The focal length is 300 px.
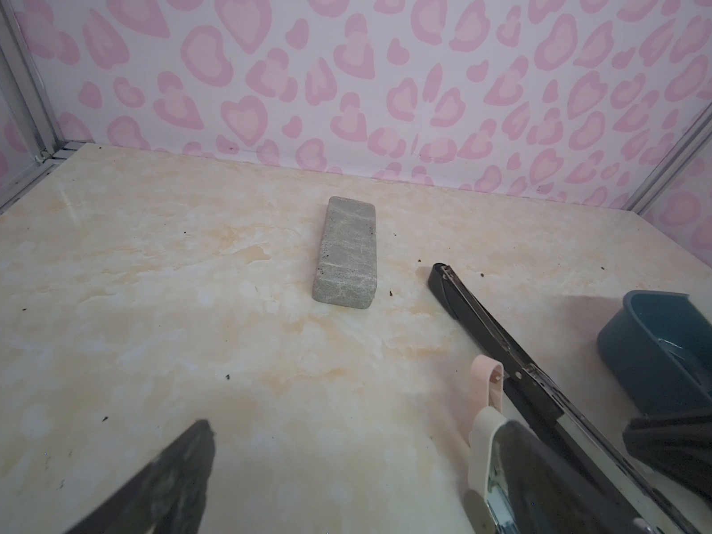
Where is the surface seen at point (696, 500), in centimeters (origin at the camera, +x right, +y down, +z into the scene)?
(28.9, 18.5, 25.6)

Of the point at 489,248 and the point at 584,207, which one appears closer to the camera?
the point at 489,248

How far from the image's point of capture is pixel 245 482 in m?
0.20

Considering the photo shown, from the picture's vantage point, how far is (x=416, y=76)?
499 millimetres

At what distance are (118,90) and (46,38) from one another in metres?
0.09

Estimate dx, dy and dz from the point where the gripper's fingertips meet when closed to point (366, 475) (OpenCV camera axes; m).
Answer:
(0.009, 0.092, 0.124)

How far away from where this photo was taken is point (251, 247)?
362 millimetres

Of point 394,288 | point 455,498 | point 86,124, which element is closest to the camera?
point 455,498

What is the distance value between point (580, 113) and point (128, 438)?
0.80 m

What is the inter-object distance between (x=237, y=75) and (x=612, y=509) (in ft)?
1.84

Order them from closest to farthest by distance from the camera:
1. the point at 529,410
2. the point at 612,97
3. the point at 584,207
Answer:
the point at 529,410, the point at 612,97, the point at 584,207

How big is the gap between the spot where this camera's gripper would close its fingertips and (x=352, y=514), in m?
0.15

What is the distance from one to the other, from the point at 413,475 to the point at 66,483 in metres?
0.23

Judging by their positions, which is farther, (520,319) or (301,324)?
(520,319)

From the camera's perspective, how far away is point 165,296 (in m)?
0.29

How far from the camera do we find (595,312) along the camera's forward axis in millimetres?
411

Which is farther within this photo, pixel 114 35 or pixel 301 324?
pixel 114 35

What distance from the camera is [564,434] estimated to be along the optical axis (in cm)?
25.2

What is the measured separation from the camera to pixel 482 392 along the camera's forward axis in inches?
8.88

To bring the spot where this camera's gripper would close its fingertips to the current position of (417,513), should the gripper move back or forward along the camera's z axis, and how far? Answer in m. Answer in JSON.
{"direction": "forward", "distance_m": 0.115}

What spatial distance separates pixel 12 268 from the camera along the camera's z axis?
277 millimetres

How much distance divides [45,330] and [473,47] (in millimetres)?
635

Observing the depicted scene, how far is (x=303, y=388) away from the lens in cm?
25.4

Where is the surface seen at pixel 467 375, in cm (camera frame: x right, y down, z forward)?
(11.0, 10.1, 29.6)

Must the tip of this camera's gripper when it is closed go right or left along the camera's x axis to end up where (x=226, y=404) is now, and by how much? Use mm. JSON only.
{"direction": "left", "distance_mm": 99}

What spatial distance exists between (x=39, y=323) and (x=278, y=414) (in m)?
0.21

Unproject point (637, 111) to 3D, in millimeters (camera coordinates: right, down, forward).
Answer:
(558, -288, 596)
